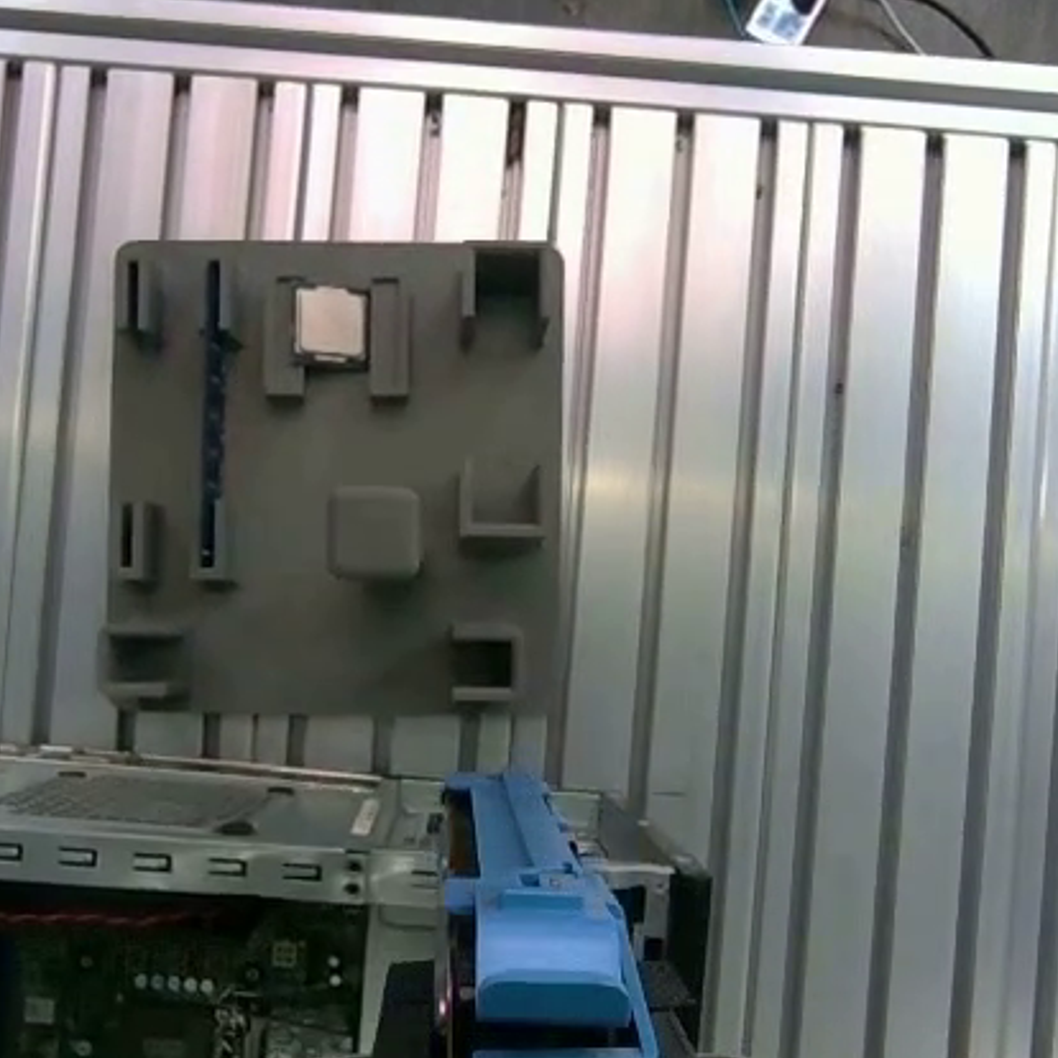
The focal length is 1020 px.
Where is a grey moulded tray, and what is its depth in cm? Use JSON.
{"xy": [333, 466], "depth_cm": 46.4}
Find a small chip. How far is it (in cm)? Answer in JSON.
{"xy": [325, 325], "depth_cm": 45.7}
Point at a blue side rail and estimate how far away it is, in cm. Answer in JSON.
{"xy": [543, 977], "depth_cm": 12.2}
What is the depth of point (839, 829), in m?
0.473
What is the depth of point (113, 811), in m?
0.326
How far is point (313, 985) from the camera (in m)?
0.447
